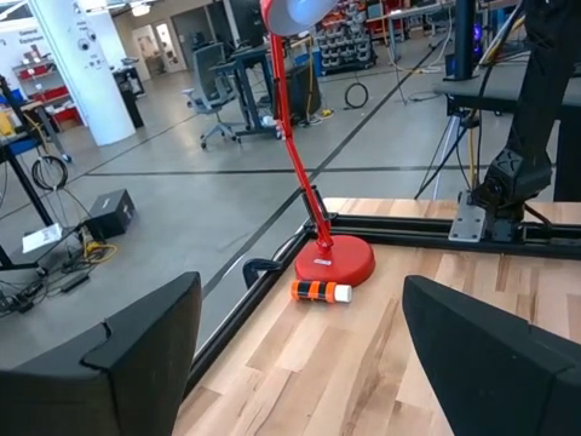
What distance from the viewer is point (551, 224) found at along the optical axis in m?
0.677

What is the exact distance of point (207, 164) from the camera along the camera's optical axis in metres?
4.109

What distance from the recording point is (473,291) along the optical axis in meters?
0.614

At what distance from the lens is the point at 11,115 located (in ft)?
8.942

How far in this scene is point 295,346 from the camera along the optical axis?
592 mm

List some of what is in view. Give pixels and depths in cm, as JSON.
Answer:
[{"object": "orange bottle", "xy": [321, 291], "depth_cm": 65.4}]

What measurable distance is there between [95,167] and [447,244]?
5158mm

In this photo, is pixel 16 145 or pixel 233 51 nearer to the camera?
pixel 16 145

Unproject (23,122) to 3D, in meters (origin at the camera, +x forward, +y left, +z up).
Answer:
(2.619, 1.868, 0.665)

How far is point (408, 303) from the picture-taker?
10.7cm

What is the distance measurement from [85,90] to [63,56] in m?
0.480

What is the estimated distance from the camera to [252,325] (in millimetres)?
655

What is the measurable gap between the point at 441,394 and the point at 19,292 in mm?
3161

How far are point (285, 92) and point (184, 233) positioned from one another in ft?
7.789

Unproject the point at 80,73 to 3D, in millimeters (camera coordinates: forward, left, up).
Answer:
(5145, 2855, 1965)

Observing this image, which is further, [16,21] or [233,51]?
[16,21]

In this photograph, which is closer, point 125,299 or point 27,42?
point 125,299

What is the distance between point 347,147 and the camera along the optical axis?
3.667 metres
